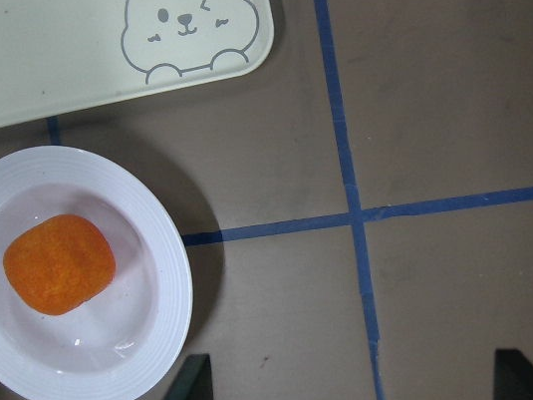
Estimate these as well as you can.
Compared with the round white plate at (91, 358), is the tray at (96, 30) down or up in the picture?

up

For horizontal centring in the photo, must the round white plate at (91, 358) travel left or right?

right

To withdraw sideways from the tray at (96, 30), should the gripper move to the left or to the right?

right

